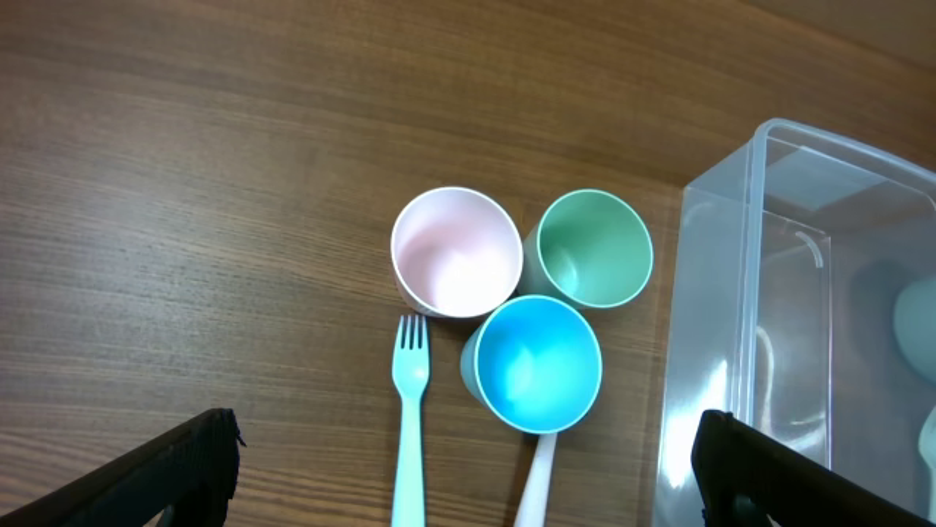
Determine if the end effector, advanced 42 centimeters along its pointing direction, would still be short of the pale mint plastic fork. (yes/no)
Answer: no
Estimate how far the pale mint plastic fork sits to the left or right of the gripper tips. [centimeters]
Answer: 4.0 centimeters left
